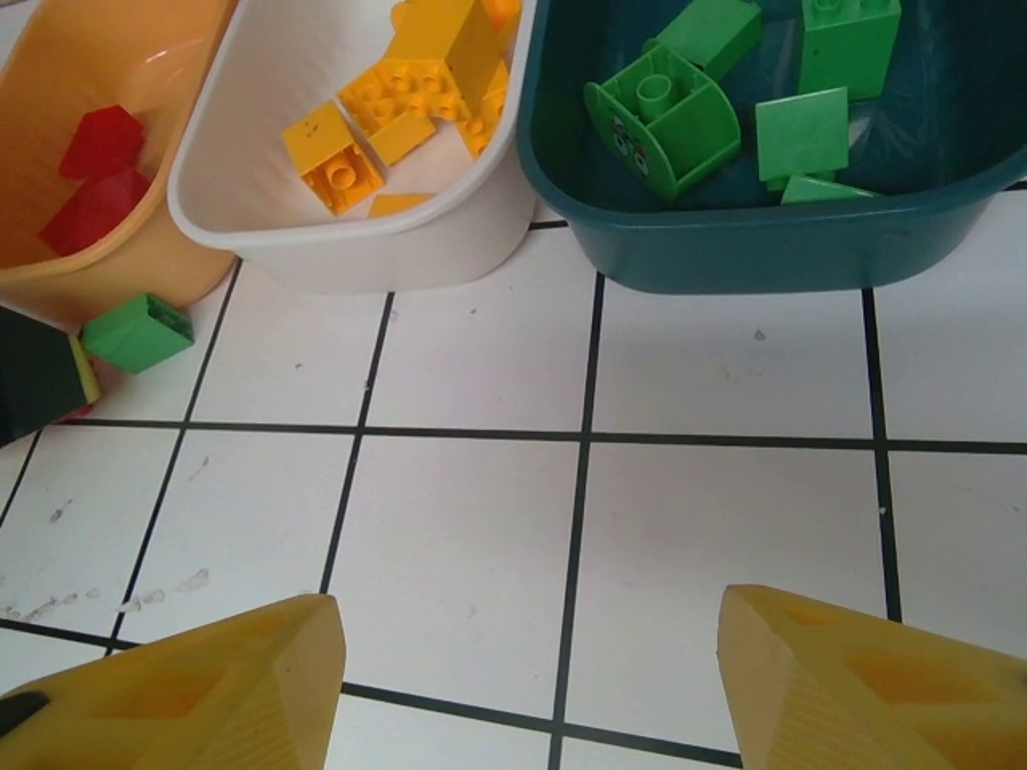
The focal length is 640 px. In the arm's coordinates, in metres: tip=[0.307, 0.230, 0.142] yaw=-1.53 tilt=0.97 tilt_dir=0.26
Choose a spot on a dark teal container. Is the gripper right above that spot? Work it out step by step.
Dark teal container: at (939, 143)
Where the gripper would land: (651, 672)
Offset right in the picture ≈ 0.130 m
Offset up in the picture ≈ 0.179 m
Picture right, in the arm's axes = (cos(yaw), sin(yaw)) = (cos(-1.53), sin(-1.53)) = (0.041, -0.999)
Picture up, in the arm's axes = (-sin(yaw), cos(yaw)) = (0.999, 0.041)
Move = offset right × picture right + offset up × picture up = 0.130 × (0.041, -0.999) + 0.179 × (0.999, 0.041) = (0.184, -0.123) m
New position = tip + move = (0.307, 0.230) + (0.184, -0.123) = (0.491, 0.107) m
Distance to move = √(0.184² + (-0.123)²) = 0.221 m
Lined up (within 0.02 m)? 0.221 ≥ 0.02, so no
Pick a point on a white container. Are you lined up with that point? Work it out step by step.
White container: at (236, 193)
Where the gripper would land: (651, 672)
Offset right in the picture ≈ -0.168 m
Offset up in the picture ≈ 0.214 m
Picture right, in the arm's axes = (cos(yaw), sin(yaw)) = (cos(-1.53), sin(-1.53)) = (0.041, -0.999)
Picture up, in the arm's axes = (-sin(yaw), cos(yaw)) = (0.999, 0.041)
Move = offset right × picture right + offset up × picture up = -0.168 × (0.041, -0.999) + 0.214 × (0.999, 0.041) = (0.207, 0.177) m
New position = tip + move = (0.307, 0.230) + (0.207, 0.177) = (0.514, 0.407) m
Distance to move = √(0.207² + 0.177²) = 0.272 m
Lined up (within 0.02 m)? 0.272 ≥ 0.02, so no
